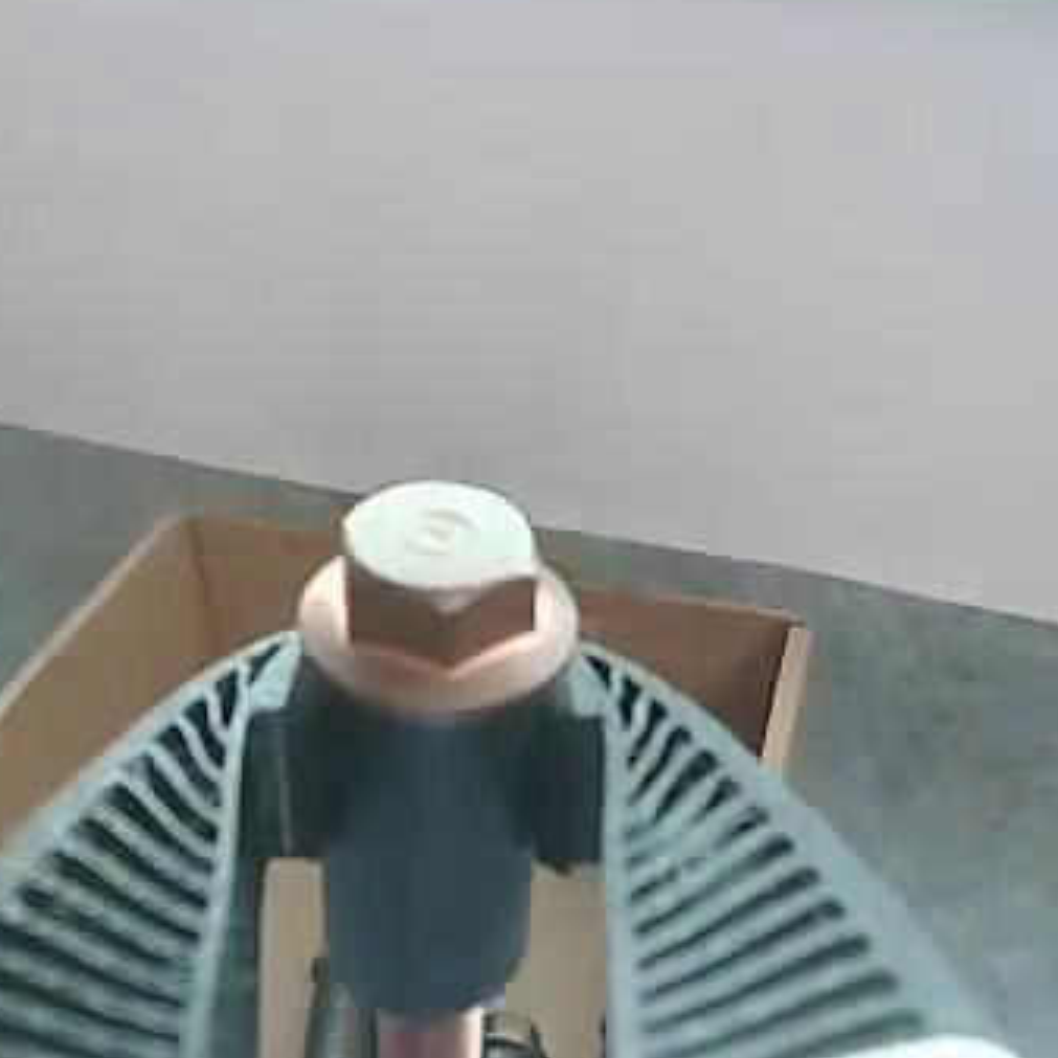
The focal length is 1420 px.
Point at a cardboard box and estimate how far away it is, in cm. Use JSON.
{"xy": [208, 585], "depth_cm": 42.9}
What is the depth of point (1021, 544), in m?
0.448
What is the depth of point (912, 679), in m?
0.440
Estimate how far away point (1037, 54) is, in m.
0.366
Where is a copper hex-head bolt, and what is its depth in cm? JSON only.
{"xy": [437, 554], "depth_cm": 10.9}
